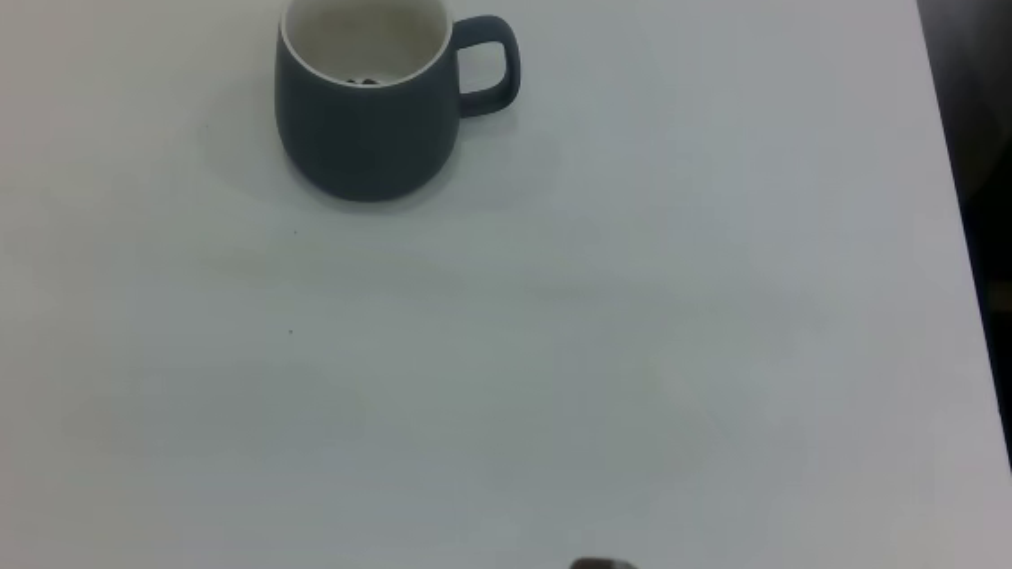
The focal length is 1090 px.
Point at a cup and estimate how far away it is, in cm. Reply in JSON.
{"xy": [372, 105], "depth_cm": 50.2}
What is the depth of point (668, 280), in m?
0.55
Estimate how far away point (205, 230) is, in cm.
55.7
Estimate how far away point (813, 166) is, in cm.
58.7
